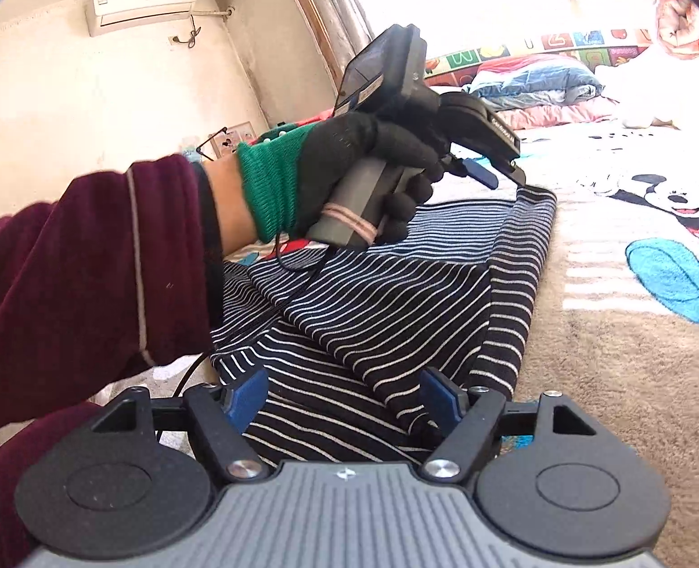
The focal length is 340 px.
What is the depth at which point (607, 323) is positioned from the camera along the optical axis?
162 mm

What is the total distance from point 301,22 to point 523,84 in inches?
62.17

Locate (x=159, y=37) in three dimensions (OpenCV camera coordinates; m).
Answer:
(-1.312, -1.739, 1.575)

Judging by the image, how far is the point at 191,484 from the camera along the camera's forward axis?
4.6cm

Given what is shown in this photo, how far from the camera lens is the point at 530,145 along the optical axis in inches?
27.57

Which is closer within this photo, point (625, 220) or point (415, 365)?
point (415, 365)

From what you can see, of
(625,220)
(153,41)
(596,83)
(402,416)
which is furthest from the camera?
(153,41)

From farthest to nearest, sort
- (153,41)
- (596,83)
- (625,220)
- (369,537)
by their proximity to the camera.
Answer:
1. (153,41)
2. (596,83)
3. (625,220)
4. (369,537)

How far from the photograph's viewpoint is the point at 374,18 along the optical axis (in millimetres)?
1426

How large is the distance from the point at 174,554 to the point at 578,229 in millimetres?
362

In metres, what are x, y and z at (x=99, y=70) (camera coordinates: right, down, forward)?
(-1.520, -1.330, 1.302)

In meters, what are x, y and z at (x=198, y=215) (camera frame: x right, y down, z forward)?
(-0.080, -0.037, 0.164)

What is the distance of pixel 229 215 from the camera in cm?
18.3

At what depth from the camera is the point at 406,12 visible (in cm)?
137.5

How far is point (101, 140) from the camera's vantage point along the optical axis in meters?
1.394

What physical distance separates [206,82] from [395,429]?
2.542 metres

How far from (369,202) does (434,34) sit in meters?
1.801

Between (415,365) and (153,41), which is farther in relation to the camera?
(153,41)

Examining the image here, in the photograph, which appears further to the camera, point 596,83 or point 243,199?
point 596,83

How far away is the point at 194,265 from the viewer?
0.541 ft

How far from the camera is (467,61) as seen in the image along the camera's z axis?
4.426 ft

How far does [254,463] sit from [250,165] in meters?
0.170

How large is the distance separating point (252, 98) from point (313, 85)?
56.8 cm
